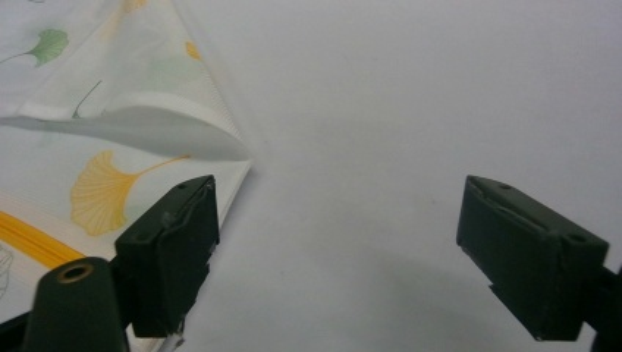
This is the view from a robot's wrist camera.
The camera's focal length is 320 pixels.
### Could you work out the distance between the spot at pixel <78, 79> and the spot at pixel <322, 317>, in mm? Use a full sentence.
The vector from the spot at pixel <78, 79> to the spot at pixel <322, 317> has a length of 225 millimeters.

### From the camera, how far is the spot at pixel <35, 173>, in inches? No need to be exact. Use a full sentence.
Looking through the camera, the spot at pixel <35, 173> is about 7 inches away.

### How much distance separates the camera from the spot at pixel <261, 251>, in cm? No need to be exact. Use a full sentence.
The spot at pixel <261, 251> is at a depth of 14 centimeters.

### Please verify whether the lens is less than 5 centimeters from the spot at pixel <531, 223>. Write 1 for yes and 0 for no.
0

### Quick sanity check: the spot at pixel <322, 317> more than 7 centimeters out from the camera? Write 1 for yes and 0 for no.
1

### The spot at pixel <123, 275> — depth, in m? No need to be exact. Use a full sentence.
Seen from the camera, the spot at pixel <123, 275> lies at a depth of 0.06 meters.

